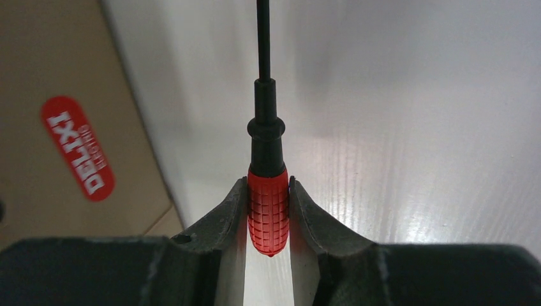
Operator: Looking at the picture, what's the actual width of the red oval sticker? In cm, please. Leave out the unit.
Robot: 2.4
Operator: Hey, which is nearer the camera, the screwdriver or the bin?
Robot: screwdriver
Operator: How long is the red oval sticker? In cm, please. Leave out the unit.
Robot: 7.8
